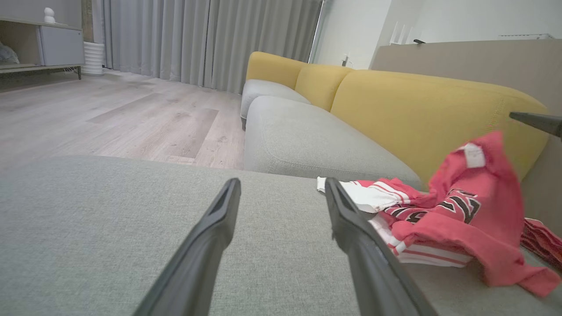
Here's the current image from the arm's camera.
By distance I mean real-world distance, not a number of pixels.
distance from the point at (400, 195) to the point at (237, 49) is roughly 3.4m
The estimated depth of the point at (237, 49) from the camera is 3.1m.
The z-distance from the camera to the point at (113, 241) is 0.2m.
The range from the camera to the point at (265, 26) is 3.1m.
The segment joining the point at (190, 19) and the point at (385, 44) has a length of 2.6m.
